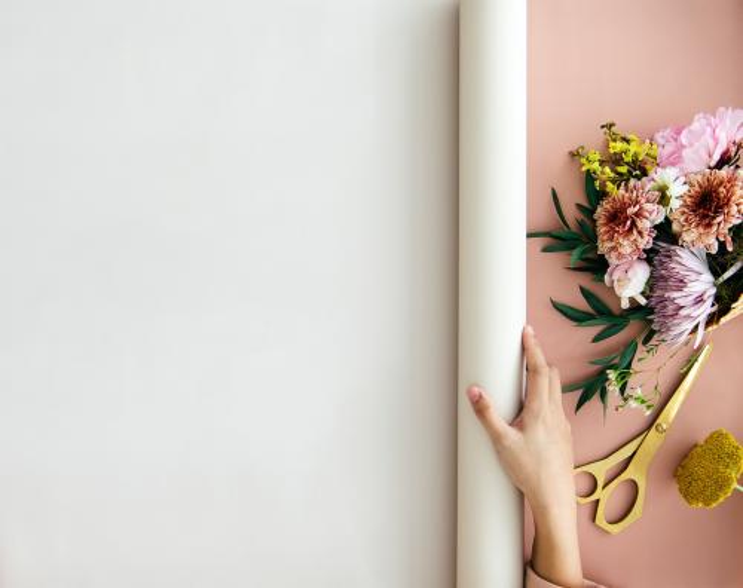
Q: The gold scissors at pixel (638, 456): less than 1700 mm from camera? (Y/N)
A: Y.
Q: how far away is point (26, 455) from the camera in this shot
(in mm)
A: 863
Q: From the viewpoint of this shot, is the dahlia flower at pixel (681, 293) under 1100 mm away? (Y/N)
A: Y.
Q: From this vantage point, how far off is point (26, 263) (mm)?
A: 868
